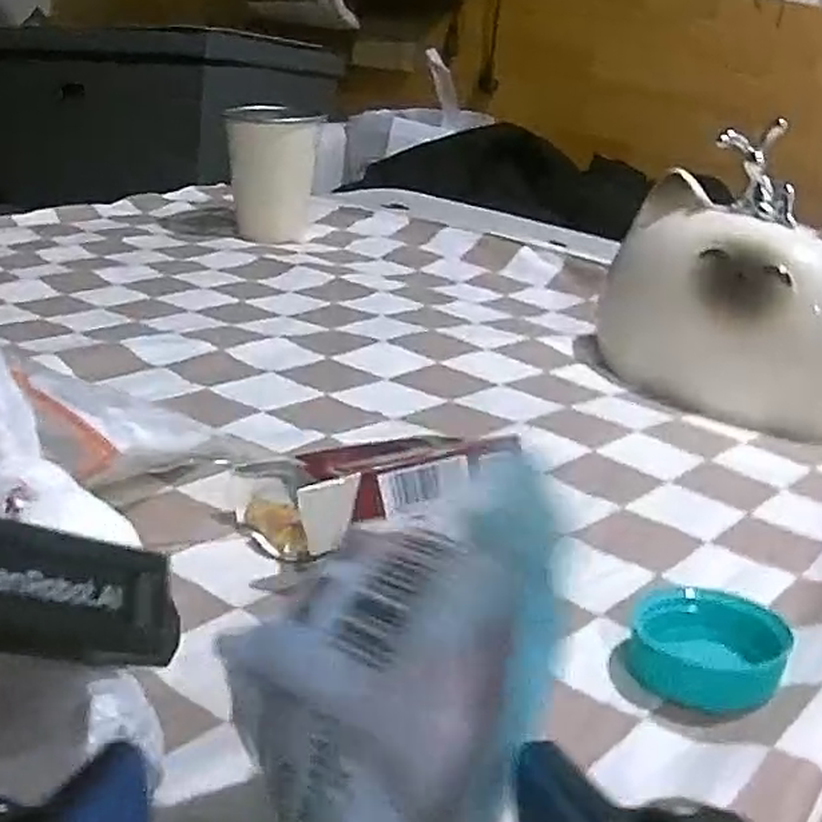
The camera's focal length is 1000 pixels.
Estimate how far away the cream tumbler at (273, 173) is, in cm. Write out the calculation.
True span ~ 6.9 cm
Endpoints: (229, 173), (314, 173)
Span in the image = 314 - 229 = 85 px
Distance = focal length * true span / span in the image = 1000 * 6.9 / 85 = 81.2 cm
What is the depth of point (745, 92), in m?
1.352
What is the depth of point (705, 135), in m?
1.413
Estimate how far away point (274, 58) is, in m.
1.633
